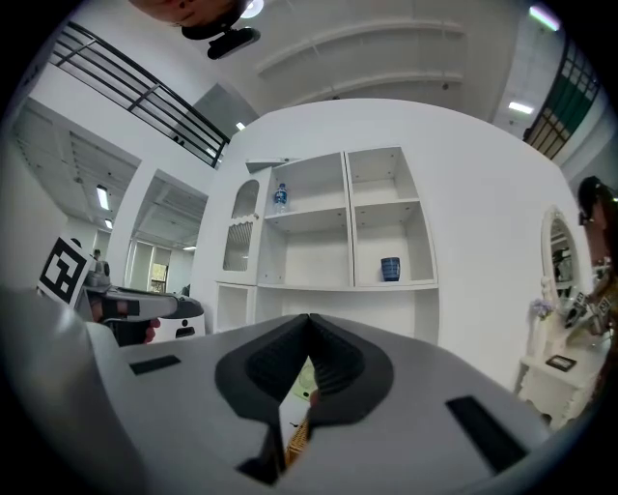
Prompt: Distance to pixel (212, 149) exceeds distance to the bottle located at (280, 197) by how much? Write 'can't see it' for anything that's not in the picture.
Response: 125.7 centimetres.

